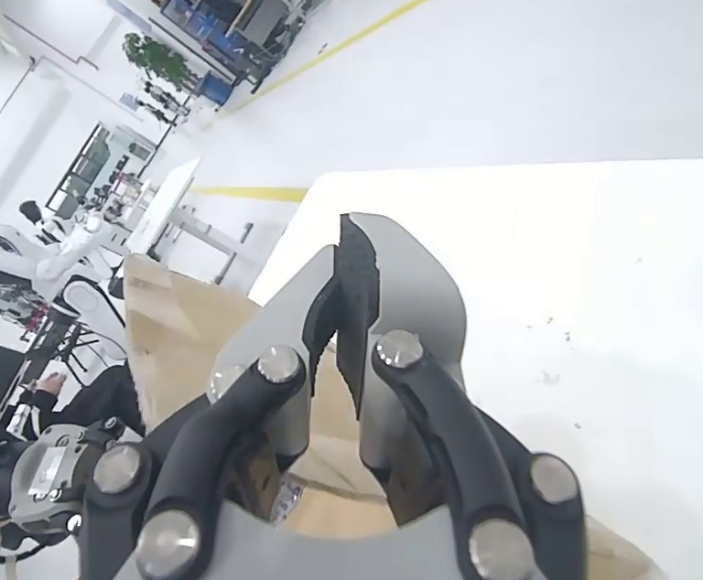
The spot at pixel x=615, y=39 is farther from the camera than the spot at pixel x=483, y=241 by 0.8m.
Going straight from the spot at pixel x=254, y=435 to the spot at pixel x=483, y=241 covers 0.4m.
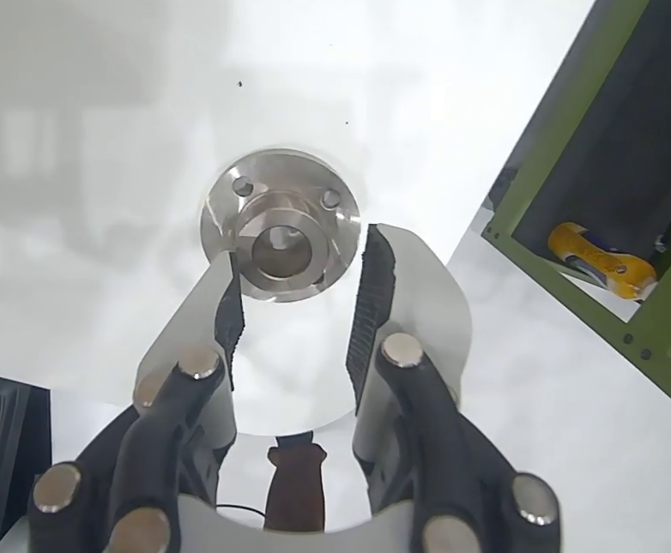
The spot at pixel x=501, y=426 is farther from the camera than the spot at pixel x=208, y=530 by 1.1m.
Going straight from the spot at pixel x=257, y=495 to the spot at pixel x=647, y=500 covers 1.3m.
